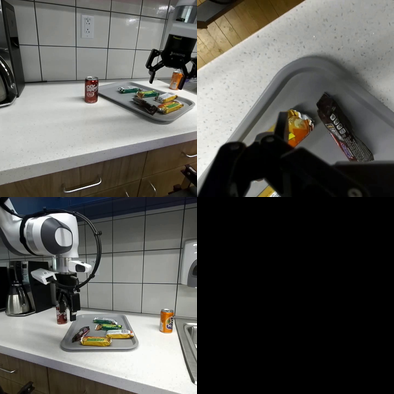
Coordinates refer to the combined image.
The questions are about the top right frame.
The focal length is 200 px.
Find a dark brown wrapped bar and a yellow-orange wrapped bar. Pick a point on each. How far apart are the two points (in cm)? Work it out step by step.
Dark brown wrapped bar: pixel (343, 133), depth ~ 27.0 cm
Yellow-orange wrapped bar: pixel (299, 127), depth ~ 26.8 cm
Gap in the image plane ~ 6.1 cm
Depth gap = 27.0 - 26.8 = 0.2 cm
Total distance = sqrt(gap in the image plane**2 + depth gap**2) = sqrt(6.1**2 + 0.2**2) = 6.1 cm
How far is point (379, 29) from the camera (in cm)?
26.3
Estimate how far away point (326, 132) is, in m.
0.304
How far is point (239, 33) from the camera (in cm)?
105.9
